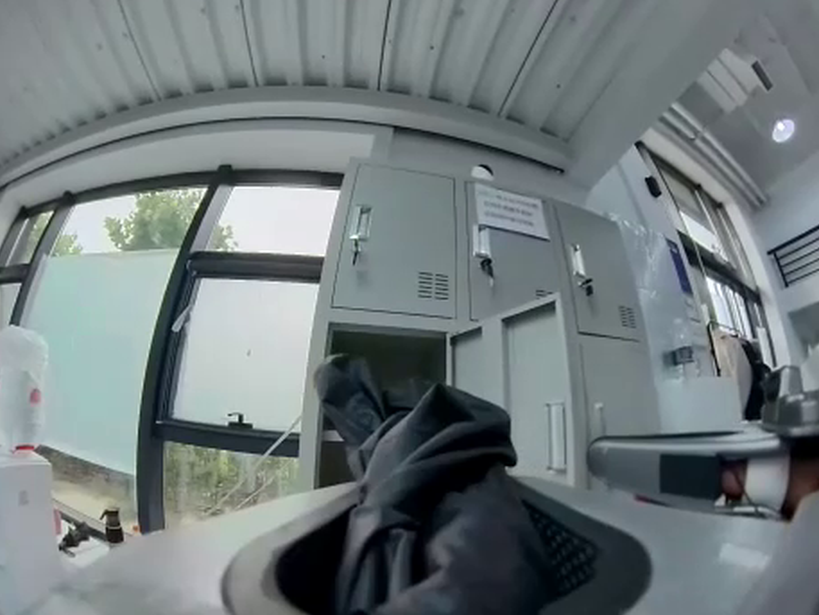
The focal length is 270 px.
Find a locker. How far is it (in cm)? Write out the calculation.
Pixel: (398, 248)
Opposite edges: (345, 235), (456, 246)
Span in pixels = sqrt((456 - 345)^2 + (246 - 235)^2) = 112 px
Physical span ≈ 25.0 cm
Depth = focal length * physical span / span in pixels = 270 * 25.0 / 112 = 60.3 cm
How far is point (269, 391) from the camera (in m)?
1.08
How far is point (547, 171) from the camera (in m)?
1.43
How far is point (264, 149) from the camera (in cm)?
123.1
